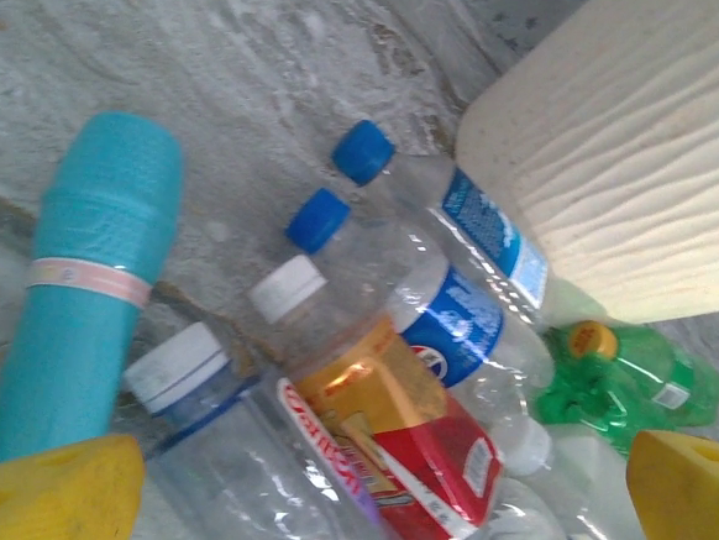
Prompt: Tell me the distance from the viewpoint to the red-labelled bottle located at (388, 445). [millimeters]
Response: 186mm

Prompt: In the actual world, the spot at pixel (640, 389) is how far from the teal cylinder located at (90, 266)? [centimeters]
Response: 35.0cm

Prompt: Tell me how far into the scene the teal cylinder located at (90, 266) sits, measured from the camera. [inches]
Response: 6.2in

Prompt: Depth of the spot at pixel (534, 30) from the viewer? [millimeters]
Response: 503mm

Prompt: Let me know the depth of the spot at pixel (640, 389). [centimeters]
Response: 33.7cm

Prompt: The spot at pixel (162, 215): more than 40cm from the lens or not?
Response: nope

